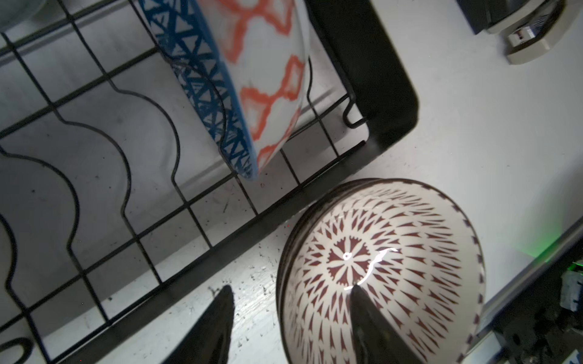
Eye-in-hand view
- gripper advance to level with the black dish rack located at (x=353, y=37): 3.5 in
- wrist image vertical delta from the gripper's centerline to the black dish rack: up 4.1 in
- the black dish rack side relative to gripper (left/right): right
